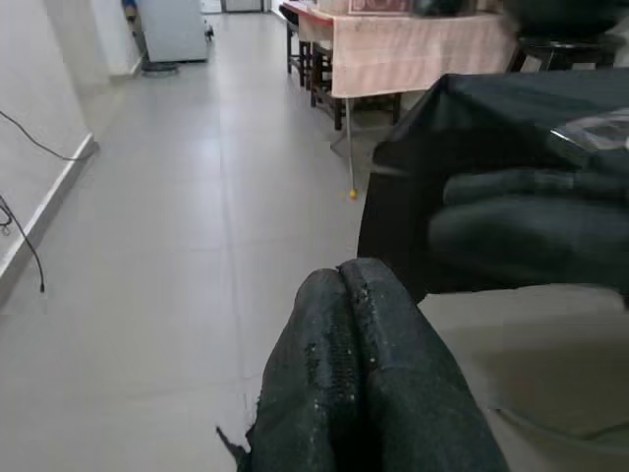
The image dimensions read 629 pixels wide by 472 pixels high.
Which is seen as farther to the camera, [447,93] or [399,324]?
[447,93]

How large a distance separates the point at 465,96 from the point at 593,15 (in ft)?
2.14

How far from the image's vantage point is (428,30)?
111.5 cm

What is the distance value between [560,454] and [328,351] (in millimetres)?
959

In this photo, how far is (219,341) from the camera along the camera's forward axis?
1.01 meters

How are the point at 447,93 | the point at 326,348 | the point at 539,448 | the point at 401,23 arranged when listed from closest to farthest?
the point at 326,348 → the point at 447,93 → the point at 539,448 → the point at 401,23

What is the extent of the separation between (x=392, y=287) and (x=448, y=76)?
528mm

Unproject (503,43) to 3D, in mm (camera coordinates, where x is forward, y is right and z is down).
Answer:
(1181, 553, -572)

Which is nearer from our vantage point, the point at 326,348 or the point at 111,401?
the point at 326,348

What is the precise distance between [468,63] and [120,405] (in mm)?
1293

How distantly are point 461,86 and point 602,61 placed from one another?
0.72 meters

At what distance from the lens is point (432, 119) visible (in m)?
0.55

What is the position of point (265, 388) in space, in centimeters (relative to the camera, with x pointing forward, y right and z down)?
(6.7, -0.9, 2.6)

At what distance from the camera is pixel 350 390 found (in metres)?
0.06

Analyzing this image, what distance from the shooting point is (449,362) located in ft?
0.22

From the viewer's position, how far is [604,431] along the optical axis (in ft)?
2.67

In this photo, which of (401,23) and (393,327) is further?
(401,23)

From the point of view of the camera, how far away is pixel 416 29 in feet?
3.62

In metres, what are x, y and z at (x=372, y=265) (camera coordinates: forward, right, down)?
(0.098, 0.013, 0.007)

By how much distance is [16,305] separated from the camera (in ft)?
3.60

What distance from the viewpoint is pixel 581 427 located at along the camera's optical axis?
2.688 ft

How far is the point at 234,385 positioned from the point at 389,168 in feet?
2.03

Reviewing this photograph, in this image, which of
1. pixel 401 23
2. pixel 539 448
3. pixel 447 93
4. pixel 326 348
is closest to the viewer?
pixel 326 348
